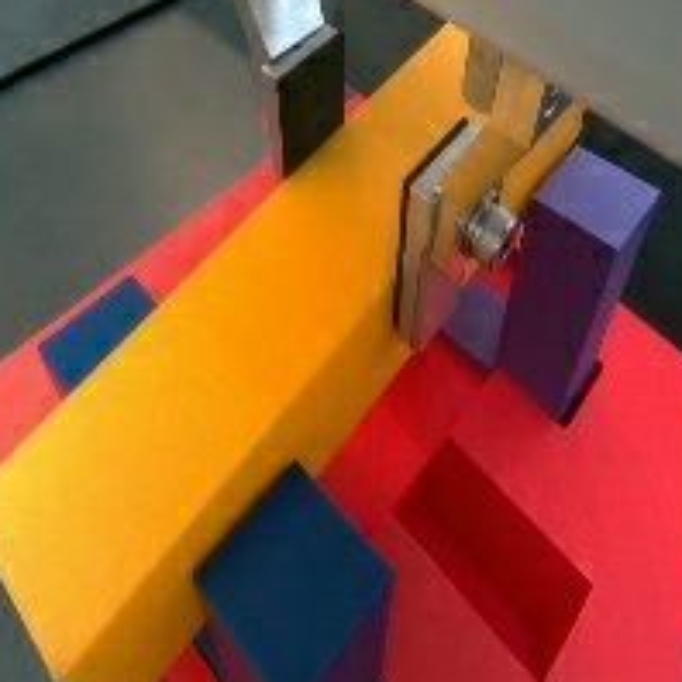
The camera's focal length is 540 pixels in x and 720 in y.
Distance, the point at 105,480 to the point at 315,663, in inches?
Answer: 2 inches
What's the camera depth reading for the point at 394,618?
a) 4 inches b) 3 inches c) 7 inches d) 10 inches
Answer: c
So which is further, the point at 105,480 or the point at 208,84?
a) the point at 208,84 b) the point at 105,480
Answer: a
